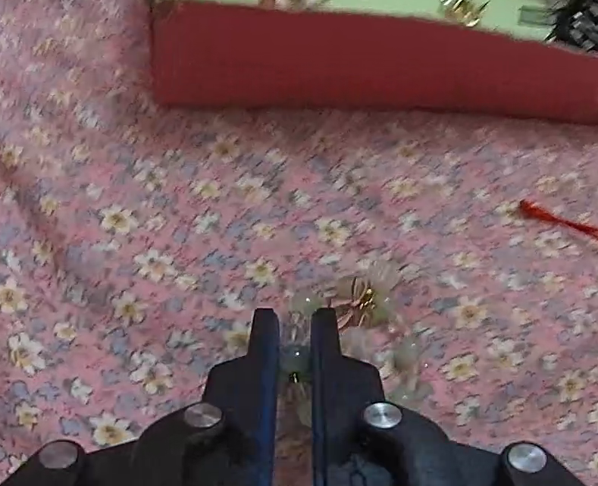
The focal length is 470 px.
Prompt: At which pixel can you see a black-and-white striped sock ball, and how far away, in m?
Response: I don't see the black-and-white striped sock ball anywhere in the frame.

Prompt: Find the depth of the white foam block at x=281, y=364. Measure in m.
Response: This image doesn't seem to have a white foam block in it.

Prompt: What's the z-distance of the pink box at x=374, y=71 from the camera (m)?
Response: The pink box at x=374, y=71 sits about 0.159 m away.

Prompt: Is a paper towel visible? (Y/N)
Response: N

